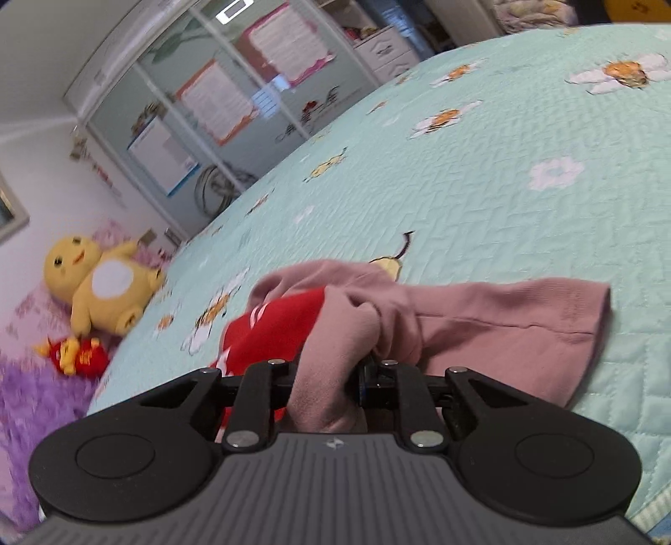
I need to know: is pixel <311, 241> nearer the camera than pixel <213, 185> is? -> Yes
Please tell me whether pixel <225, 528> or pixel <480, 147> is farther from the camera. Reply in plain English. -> Out of pixel <225, 528> and pixel <480, 147>, the one further from the camera is pixel <480, 147>.
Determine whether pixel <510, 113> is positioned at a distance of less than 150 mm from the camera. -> No
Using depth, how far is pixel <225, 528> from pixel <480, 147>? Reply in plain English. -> The real-world distance between pixel <225, 528> and pixel <480, 147> is approximately 390 mm.
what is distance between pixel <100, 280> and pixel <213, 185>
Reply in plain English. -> A string stretched from pixel <100, 280> to pixel <213, 185> would measure 1469 mm.
